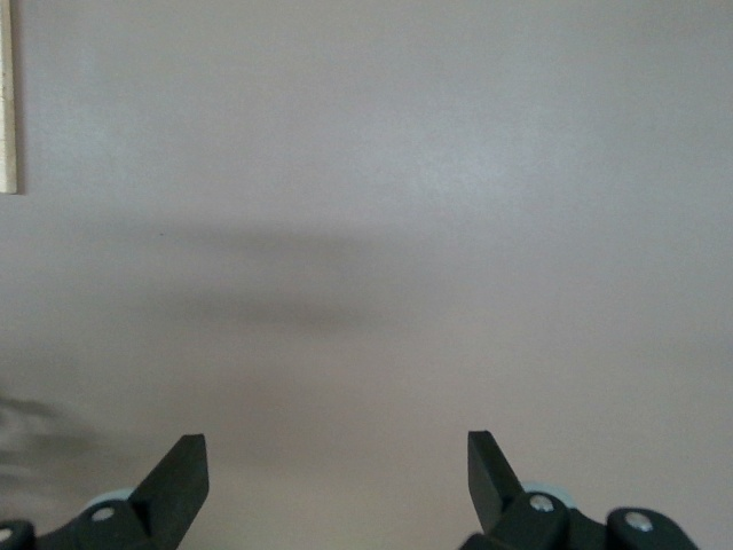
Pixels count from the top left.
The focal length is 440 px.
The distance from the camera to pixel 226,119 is 53.6 cm.
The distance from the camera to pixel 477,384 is 58.4 cm.
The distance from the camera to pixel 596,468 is 60.0 cm.
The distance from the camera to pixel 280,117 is 53.3 cm.
